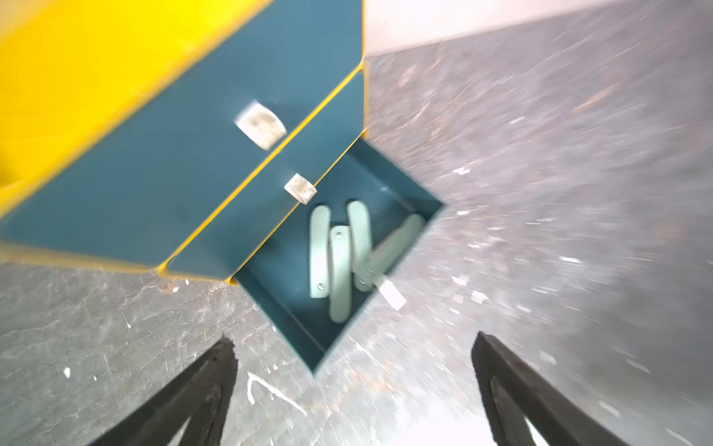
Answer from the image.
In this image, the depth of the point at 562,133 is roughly 0.32m.
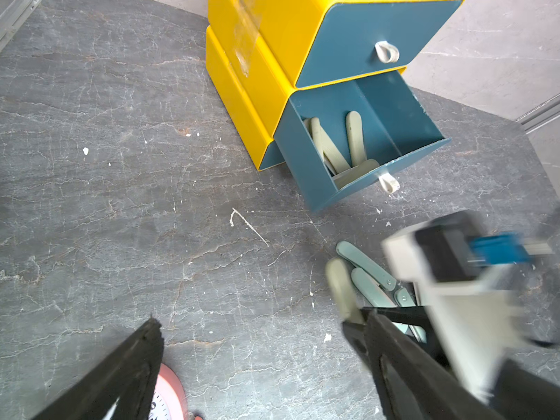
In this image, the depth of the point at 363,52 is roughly 0.23m.
